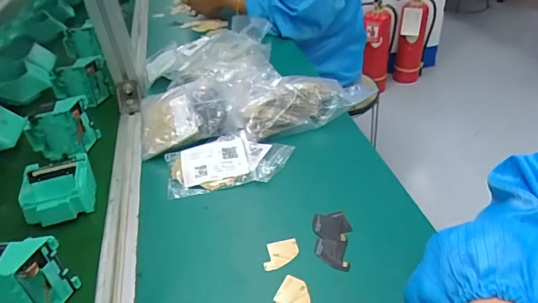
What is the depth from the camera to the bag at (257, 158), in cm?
51.4
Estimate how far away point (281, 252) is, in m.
0.40
